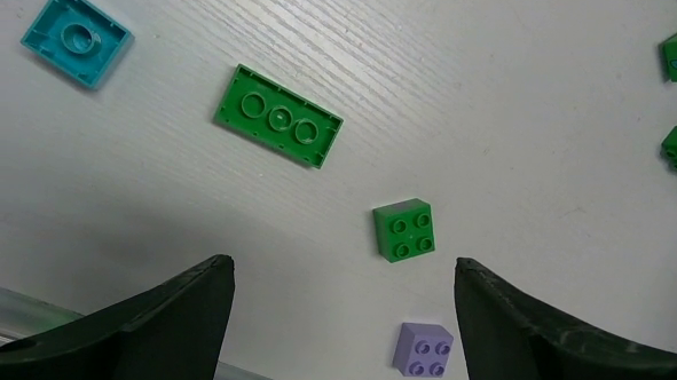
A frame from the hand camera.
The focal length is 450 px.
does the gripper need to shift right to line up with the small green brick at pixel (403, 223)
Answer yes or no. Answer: Yes.
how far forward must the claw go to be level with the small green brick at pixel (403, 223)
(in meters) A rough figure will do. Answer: Around 0.09 meters.
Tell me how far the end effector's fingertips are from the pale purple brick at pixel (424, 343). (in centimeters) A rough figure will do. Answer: Around 17 centimeters.
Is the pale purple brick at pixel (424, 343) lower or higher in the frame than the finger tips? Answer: Lower.
